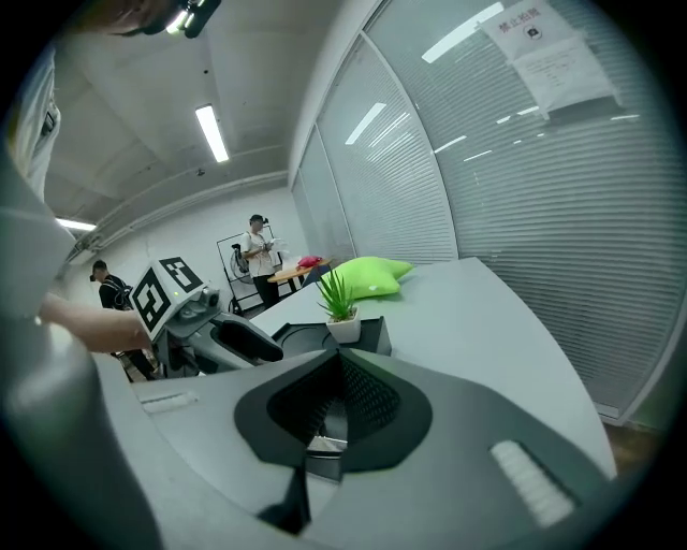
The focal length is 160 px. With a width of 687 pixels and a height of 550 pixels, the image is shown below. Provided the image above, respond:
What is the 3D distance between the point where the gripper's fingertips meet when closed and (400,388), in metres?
0.062

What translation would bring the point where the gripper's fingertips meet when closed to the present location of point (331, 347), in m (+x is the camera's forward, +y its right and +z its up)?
(0.156, -0.014, -0.077)

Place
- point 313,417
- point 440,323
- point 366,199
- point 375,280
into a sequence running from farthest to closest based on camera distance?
point 366,199 > point 375,280 > point 440,323 > point 313,417

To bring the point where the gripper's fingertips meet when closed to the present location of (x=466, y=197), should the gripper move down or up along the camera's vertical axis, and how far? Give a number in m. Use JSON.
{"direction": "up", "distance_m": 0.389}

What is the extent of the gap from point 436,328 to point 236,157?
12.333 ft

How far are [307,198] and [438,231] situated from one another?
226.3cm

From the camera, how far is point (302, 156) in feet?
6.781

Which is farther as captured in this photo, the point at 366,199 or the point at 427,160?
the point at 366,199

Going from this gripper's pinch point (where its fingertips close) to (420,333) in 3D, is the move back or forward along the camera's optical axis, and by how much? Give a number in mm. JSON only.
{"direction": "forward", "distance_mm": 212}

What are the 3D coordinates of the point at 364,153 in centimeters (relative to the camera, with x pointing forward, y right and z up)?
(104.4, 15.4, 87.9)

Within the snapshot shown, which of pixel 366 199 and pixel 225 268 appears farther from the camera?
pixel 225 268

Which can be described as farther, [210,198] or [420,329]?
[210,198]

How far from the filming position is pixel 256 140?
244.7 centimetres

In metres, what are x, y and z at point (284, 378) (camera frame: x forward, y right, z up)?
(0.061, -0.025, -0.046)

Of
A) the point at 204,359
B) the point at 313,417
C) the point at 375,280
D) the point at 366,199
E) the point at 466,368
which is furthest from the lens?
the point at 366,199

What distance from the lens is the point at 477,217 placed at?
0.584 m

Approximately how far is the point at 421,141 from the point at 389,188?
0.367 m

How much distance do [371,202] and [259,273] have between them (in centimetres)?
192.5

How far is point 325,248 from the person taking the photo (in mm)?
2531

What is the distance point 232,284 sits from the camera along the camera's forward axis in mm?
3128

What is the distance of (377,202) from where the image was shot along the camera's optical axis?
1139mm

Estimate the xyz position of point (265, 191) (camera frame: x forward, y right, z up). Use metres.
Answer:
(3.251, -1.761, 1.805)

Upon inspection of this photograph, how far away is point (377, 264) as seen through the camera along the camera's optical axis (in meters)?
0.565

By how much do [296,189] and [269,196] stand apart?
2.804ft

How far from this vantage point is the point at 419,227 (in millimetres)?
892

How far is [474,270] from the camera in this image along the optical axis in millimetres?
508

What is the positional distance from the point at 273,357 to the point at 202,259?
4027 mm
